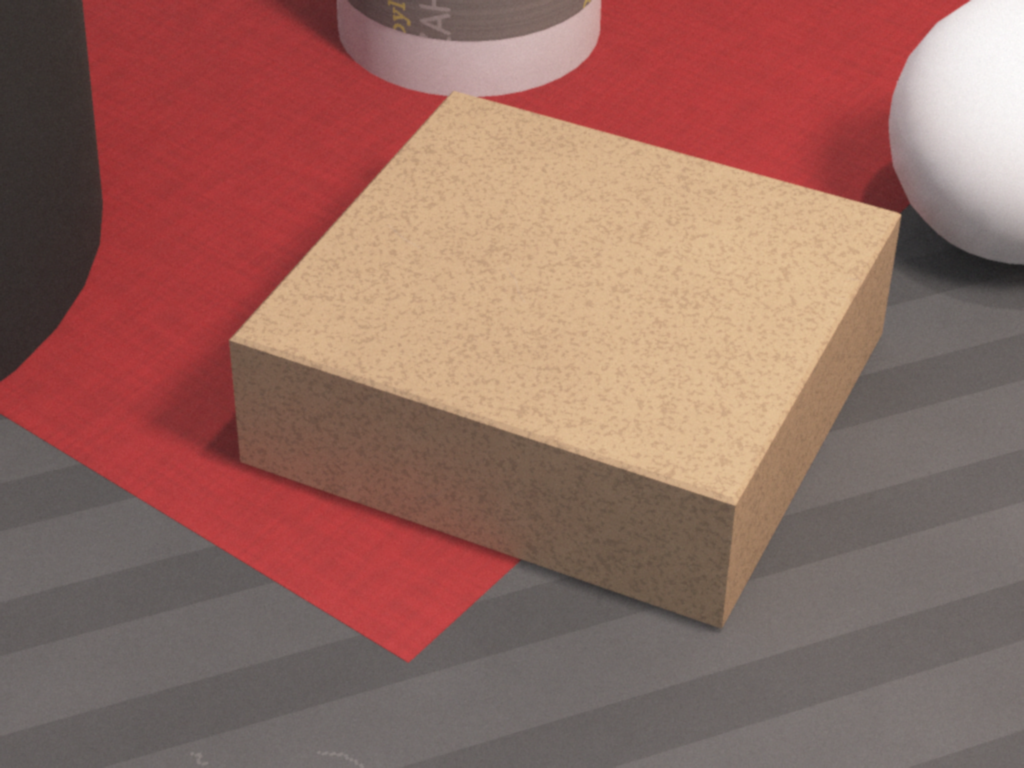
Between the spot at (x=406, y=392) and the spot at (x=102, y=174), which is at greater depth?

the spot at (x=102, y=174)

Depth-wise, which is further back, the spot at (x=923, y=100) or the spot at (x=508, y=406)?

the spot at (x=923, y=100)

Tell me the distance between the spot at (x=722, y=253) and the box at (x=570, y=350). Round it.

4 centimeters

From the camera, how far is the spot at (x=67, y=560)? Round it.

39 centimeters

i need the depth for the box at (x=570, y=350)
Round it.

39 centimeters

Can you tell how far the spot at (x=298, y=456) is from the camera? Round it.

40 centimeters

